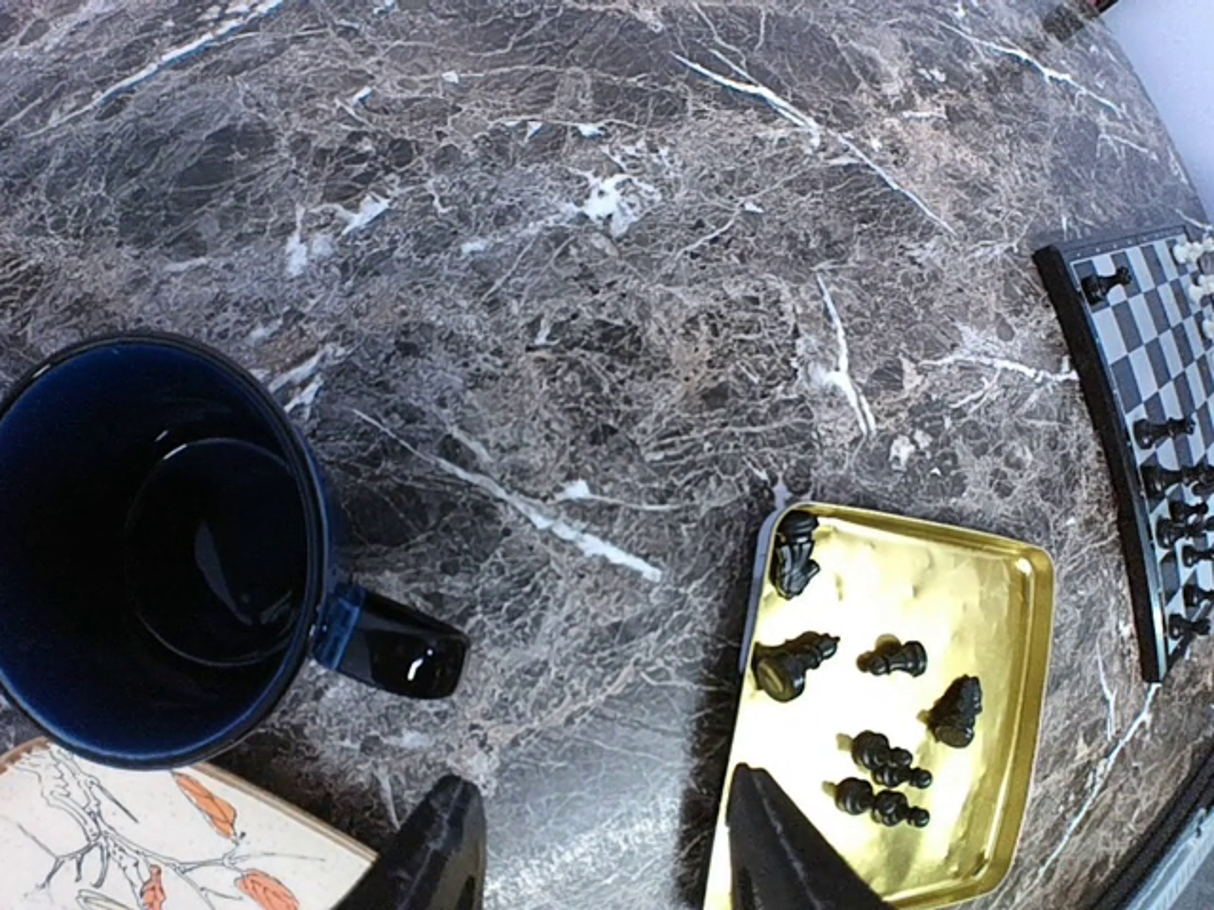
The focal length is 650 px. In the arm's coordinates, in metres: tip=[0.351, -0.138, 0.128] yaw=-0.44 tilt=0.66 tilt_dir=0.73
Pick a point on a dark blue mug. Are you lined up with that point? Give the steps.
Dark blue mug: at (175, 579)
Spot straight below the gripper: (500, 686)
Offset right in the image ~ -0.107 m
Offset up in the image ~ 0.032 m
Image right, in the arm's axes = (cos(yaw), sin(yaw)) = (cos(-0.44), sin(-0.44)) = (0.905, -0.426)
Image up, in the arm's axes = (-sin(yaw), cos(yaw)) = (0.426, 0.905)
Move = offset right * image right + offset up * image up = -0.107 * (0.905, -0.426) + 0.032 * (0.426, 0.905) = (-0.083, 0.075) m
New position = tip + move = (0.351, -0.138) + (-0.083, 0.075) = (0.268, -0.063) m
Distance to move = sqrt((-0.083)**2 + 0.075**2) = 0.112 m
Lined up (within 0.02 m)? 0.112 >= 0.02, so no
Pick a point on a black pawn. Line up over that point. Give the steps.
Black pawn: at (907, 658)
Spot straight below the gripper: (500, 686)
Offset right in the image ~ 0.162 m
Offset up in the image ~ -0.003 m
Image right, in the arm's axes = (cos(yaw), sin(yaw)) = (cos(-0.44), sin(-0.44)) = (0.905, -0.426)
Image up, in the arm's axes = (-sin(yaw), cos(yaw)) = (0.426, 0.905)
Move = offset right * image right + offset up * image up = 0.162 * (0.905, -0.426) + (-0.003) * (0.426, 0.905) = (0.145, -0.072) m
New position = tip + move = (0.351, -0.138) + (0.145, -0.072) = (0.496, -0.210) m
Distance to move = sqrt(0.145**2 + (-0.072)**2) = 0.162 m
Lined up already (within 0.02 m)? 0.162 >= 0.02, so no
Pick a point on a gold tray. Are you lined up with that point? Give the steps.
Gold tray: at (962, 592)
Spot straight below the gripper: (500, 686)
Offset right in the image ~ 0.204 m
Offset up in the image ~ 0.021 m
Image right, in the arm's axes = (cos(yaw), sin(yaw)) = (cos(-0.44), sin(-0.44)) = (0.905, -0.426)
Image up, in the arm's axes = (-sin(yaw), cos(yaw)) = (0.426, 0.905)
Move = offset right * image right + offset up * image up = 0.204 * (0.905, -0.426) + 0.021 * (0.426, 0.905) = (0.194, -0.068) m
New position = tip + move = (0.351, -0.138) + (0.194, -0.068) = (0.545, -0.206) m
Distance to move = sqrt(0.194**2 + (-0.068)**2) = 0.206 m
Lined up (within 0.02 m)? 0.206 >= 0.02, so no
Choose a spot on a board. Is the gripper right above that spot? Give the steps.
Board: at (1140, 345)
Spot straight below the gripper: (500, 686)
Offset right in the image ~ 0.396 m
Offset up in the image ~ 0.160 m
Image right, in the arm's axes = (cos(yaw), sin(yaw)) = (cos(-0.44), sin(-0.44)) = (0.905, -0.426)
Image up, in the arm's axes = (-sin(yaw), cos(yaw)) = (0.426, 0.905)
Move = offset right * image right + offset up * image up = 0.396 * (0.905, -0.426) + 0.160 * (0.426, 0.905) = (0.427, -0.024) m
New position = tip + move = (0.351, -0.138) + (0.427, -0.024) = (0.778, -0.162) m
Distance to move = sqrt(0.427**2 + (-0.024)**2) = 0.428 m
Lined up (within 0.02 m)? 0.428 >= 0.02, so no
